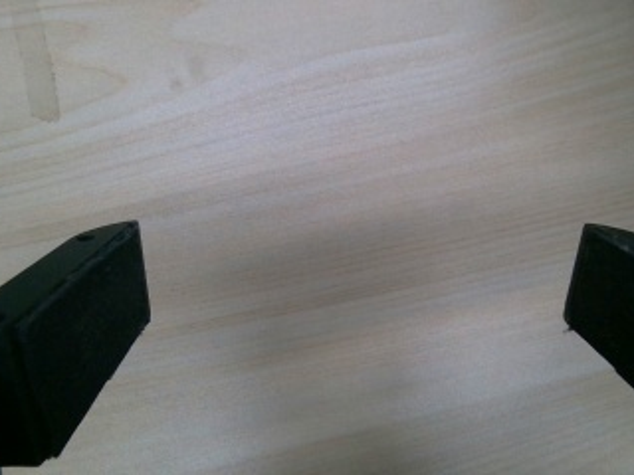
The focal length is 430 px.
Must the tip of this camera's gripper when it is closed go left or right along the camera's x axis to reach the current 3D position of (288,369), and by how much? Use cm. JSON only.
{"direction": "left", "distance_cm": 2.2}

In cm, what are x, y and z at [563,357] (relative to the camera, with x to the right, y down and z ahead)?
(8.1, 3.9, 13.8)

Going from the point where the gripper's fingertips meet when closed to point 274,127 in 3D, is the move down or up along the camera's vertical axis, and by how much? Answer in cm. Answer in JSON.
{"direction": "up", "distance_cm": 3.9}

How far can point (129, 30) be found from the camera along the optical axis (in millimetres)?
147

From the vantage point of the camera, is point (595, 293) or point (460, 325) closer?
point (595, 293)

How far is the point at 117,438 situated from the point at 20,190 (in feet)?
0.280

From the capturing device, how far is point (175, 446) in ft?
0.441

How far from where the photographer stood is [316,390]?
0.136 meters

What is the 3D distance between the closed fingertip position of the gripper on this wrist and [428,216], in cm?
4.0

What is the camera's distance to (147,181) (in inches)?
5.58

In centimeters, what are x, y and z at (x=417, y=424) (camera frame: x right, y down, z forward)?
(3.2, 6.0, 13.6)

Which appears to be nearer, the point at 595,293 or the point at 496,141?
the point at 595,293

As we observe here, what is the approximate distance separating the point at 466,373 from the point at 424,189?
62 millimetres

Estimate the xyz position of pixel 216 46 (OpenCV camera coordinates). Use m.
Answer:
(-0.034, -0.065, 0.146)

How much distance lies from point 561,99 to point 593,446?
0.116 meters

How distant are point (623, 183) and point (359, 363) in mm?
108

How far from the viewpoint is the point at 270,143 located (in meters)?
0.143

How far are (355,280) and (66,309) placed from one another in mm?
90

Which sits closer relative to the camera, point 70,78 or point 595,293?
point 595,293

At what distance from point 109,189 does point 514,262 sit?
5.32 inches

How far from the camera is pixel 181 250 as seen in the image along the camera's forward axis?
0.140 meters

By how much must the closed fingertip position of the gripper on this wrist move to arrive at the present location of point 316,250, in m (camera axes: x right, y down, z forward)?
(-0.013, 0.002, 0.029)

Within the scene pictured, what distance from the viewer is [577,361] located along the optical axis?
13.8 centimetres

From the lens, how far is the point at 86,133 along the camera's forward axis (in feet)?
0.469

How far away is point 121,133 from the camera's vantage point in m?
0.143
